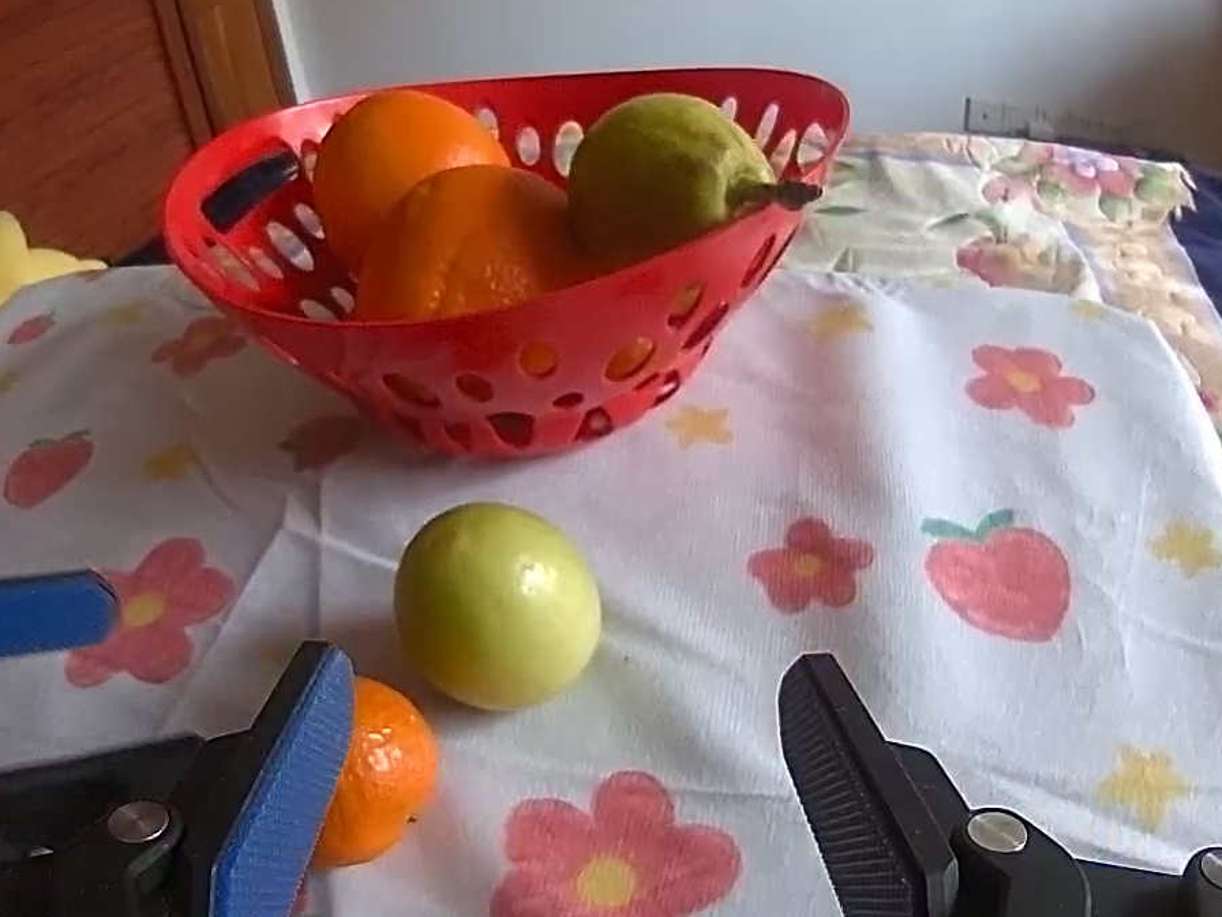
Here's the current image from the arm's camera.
Horizontal direction for moving the red basket at pixel (588, 343) to the small orange at pixel (379, 771)? (left/right) Answer: left
To put the small orange at pixel (379, 771) where the cloth at pixel (952, 708) is, should it go right or left in the photo? Answer: right
hey, in this photo is the green pear on the left or right side of the cloth at pixel (952, 708)? Answer: left
quick one: in the image, would the small orange at pixel (379, 771) go down or up to get to the green apple? Answer: up
Which way does the red basket at pixel (588, 343) have to go in the picture to reach the small orange at pixel (379, 771)? Up or down? Answer: down
